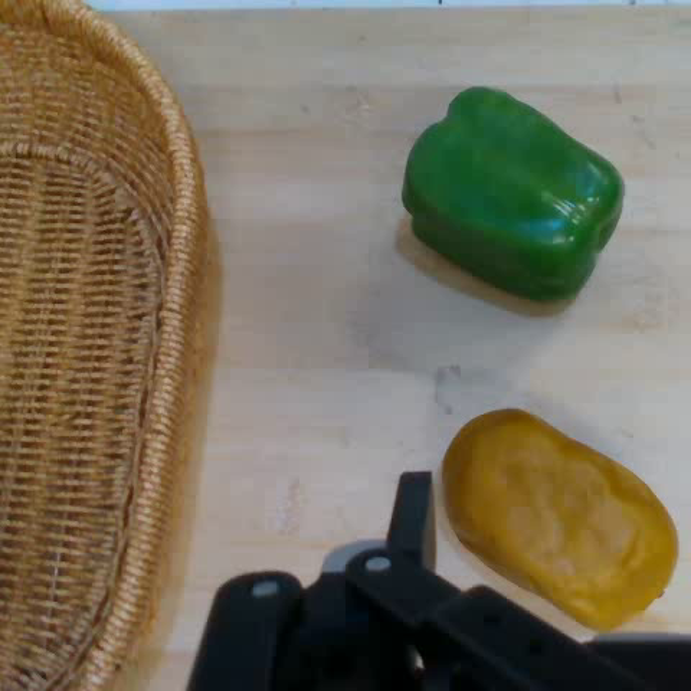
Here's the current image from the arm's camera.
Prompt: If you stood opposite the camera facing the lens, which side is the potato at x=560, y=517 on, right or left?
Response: left

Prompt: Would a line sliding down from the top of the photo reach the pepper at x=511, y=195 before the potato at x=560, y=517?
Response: yes

